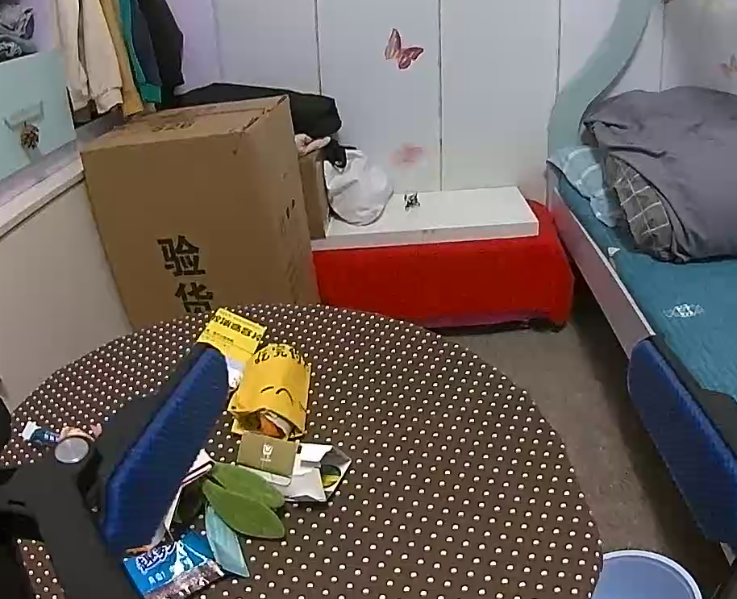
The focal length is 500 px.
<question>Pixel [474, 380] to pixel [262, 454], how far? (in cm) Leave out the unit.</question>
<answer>20.9</answer>
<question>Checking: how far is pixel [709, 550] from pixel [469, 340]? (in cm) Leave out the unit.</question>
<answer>100.3</answer>
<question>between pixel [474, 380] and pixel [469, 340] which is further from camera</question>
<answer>pixel [469, 340]</answer>
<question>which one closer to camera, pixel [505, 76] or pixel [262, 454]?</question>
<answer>pixel [262, 454]</answer>
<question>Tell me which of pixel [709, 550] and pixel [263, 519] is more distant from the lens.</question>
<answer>pixel [709, 550]</answer>
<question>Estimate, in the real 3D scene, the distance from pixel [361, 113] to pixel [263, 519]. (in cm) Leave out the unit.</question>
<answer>146.7</answer>
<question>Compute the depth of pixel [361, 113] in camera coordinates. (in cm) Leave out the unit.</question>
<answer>157.5</answer>
